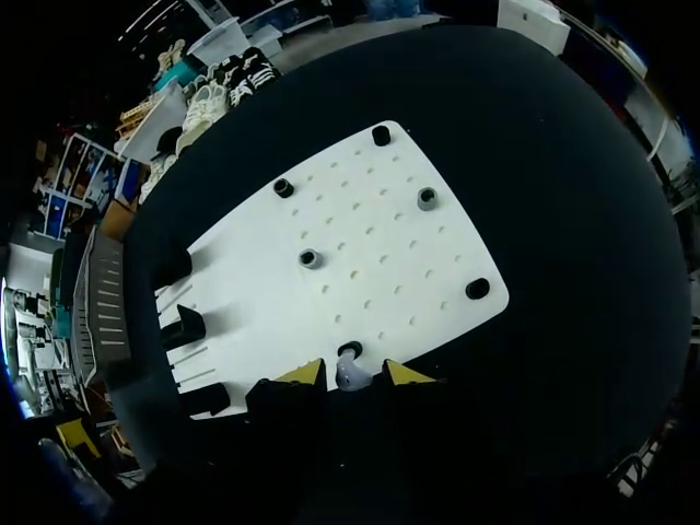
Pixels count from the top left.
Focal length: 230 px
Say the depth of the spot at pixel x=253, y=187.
18 cm
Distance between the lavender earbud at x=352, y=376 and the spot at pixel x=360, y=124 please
19 cm
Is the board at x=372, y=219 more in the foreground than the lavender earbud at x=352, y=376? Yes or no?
no
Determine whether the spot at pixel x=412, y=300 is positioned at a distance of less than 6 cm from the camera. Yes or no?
no
